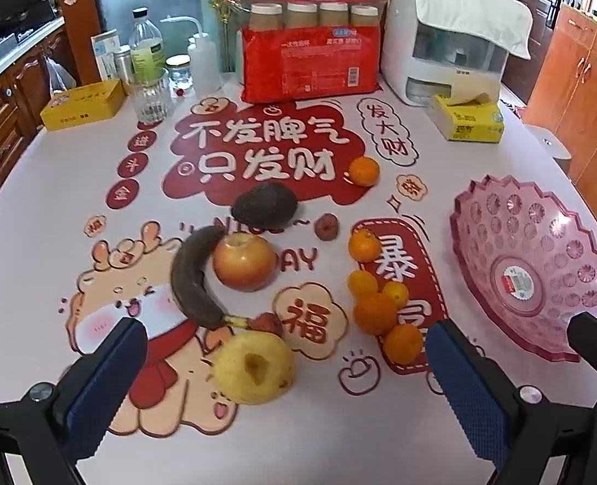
Prompt: Estimate, in the real 3D scene, the distance from the dark banana @ (192,279) to the pink plastic bowl @ (532,271).
Response: roughly 17.7 inches

Prompt: Camera-wise, the yellow pear @ (253,367) or the avocado @ (264,204), which is closer?
Response: The yellow pear, I think.

Prompt: Is the red apple @ (244,262) nearer to the camera than the cloth @ (464,3), or the other way round?
Response: Pretty sure it's the red apple.

